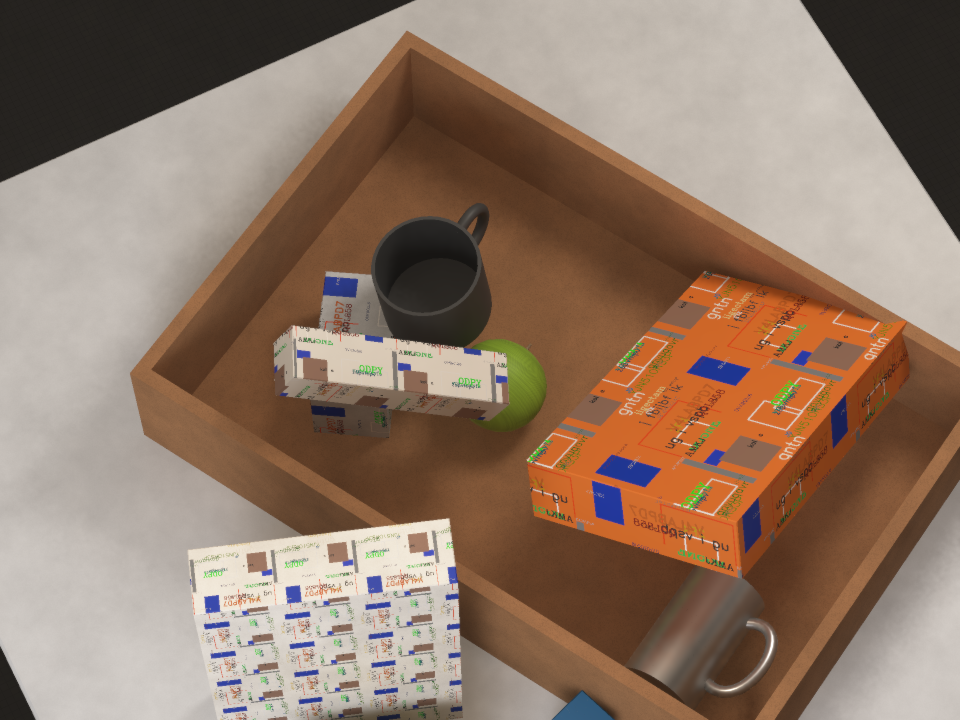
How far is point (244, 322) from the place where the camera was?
285.0cm

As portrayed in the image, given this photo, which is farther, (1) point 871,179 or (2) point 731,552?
(1) point 871,179

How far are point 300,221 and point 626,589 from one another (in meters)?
0.427

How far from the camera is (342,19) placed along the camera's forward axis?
393.6 centimetres

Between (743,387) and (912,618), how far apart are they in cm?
25.0

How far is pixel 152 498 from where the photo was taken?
279.2 cm

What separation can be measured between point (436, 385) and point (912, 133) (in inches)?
52.46

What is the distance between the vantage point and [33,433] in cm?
282.0

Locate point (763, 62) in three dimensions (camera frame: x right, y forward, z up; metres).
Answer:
(0.257, 2.978, 0.269)

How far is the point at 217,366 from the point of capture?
9.328ft

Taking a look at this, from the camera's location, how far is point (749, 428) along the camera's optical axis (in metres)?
2.630

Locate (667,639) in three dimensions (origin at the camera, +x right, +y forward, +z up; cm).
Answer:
(15.2, 265.9, -22.6)

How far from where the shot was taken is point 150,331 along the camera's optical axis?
286.2cm

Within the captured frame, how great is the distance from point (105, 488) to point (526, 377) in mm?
372

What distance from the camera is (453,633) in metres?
2.531

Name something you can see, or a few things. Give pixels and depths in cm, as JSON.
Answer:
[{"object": "mug", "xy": [703, 638], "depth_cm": 265.9}]

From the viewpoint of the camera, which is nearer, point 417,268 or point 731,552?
point 731,552

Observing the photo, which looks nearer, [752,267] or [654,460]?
[654,460]
